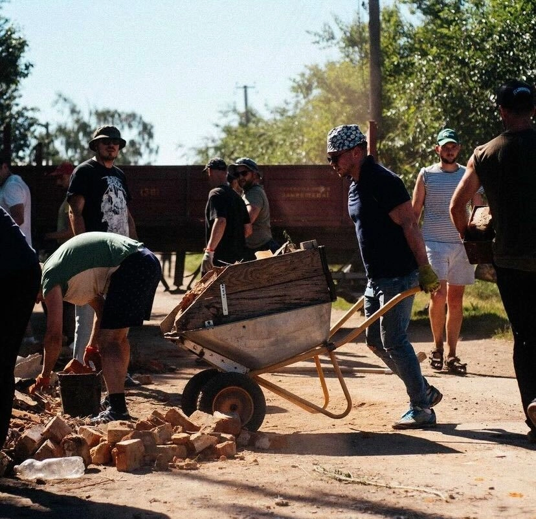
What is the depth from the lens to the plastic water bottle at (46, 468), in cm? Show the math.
Edge pixels: (14, 471), (85, 467)
Real size across the view ≈ 38.1 cm
Size in the image = √((85 - 14)² + (471 - 467)²) = 71 px
Focal length ≈ 930 px
Distance from the camera = focal length · real size / size in the image = 930 · 38.1 / 71 = 499.1 cm
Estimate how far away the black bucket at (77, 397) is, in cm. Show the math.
Edge pixels: (80, 373), (80, 418)
Real size across the view ≈ 30.5 cm
Size in the image = 418 - 373 = 45 px
Distance from the camera = focal length · real size / size in the image = 930 · 30.5 / 45 = 630.3 cm
